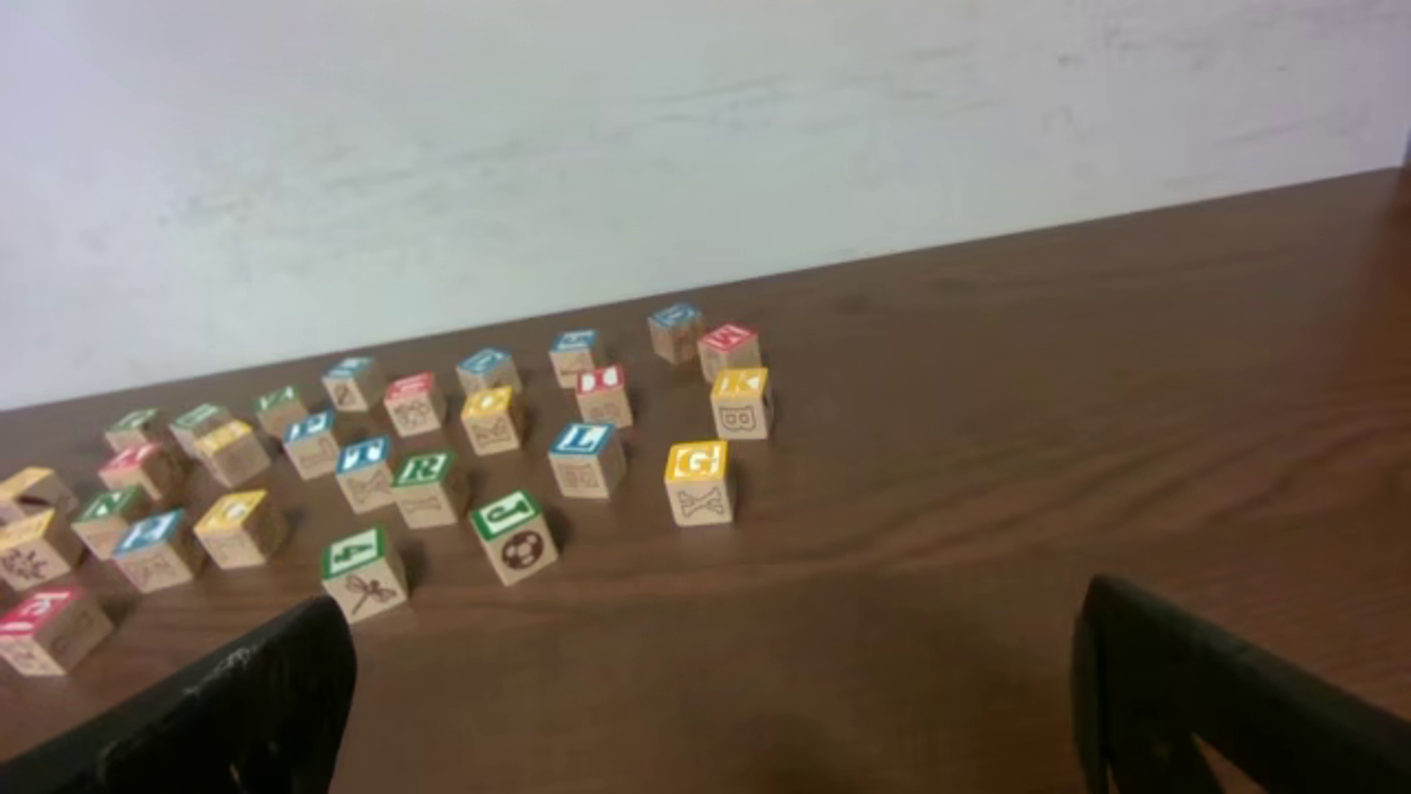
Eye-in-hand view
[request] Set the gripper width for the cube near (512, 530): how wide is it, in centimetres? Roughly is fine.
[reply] 3 cm
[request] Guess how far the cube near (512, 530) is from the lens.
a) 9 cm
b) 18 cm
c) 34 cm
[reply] c
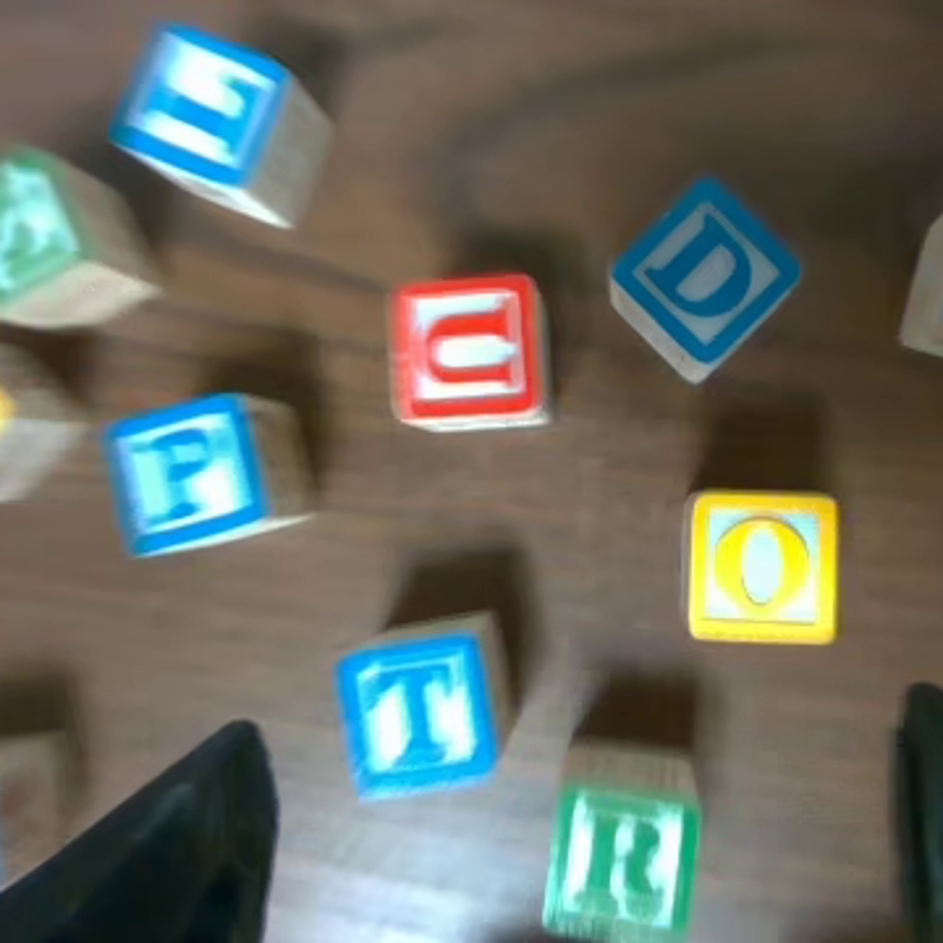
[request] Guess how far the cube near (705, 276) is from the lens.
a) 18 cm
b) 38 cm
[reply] a
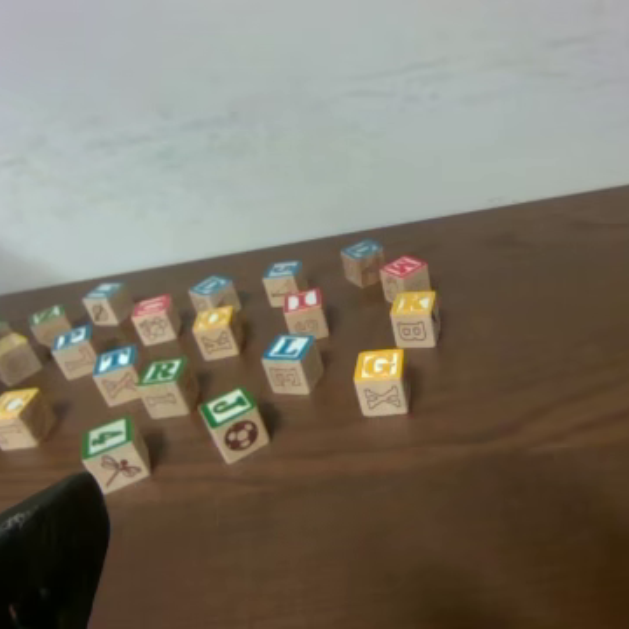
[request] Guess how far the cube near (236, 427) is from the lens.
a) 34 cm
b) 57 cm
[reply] a
